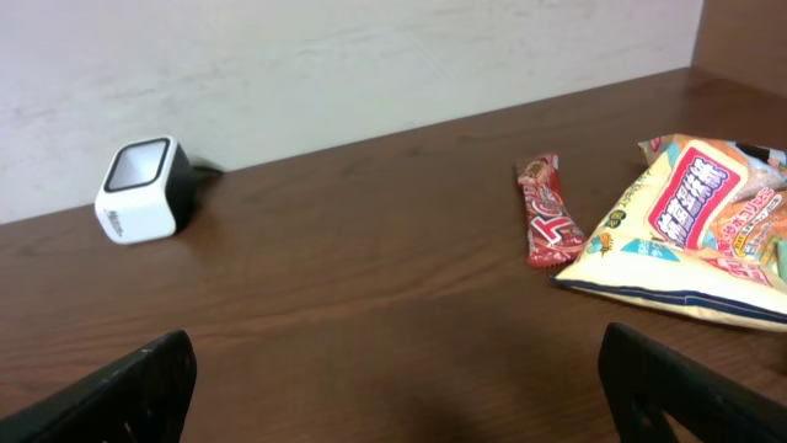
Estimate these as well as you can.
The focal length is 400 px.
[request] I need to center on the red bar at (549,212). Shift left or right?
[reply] Right.
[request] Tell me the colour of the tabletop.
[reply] The tabletop is dark brown.
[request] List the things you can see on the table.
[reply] There is a small white and black box-shaped device, a narrow KitKat packet and a larger snack bag with colourful printing.
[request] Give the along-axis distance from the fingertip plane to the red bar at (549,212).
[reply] Around 25.2 cm.
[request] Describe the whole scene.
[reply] A wooden table stands against a pale wall, with a small boxy device near the wall on the left. On the right lie a slim wrapped snack and a bigger, crinkled bag that runs off the edge of the view. Two dark gripper fingers reach in from the bottom corners, with nothing held between them.
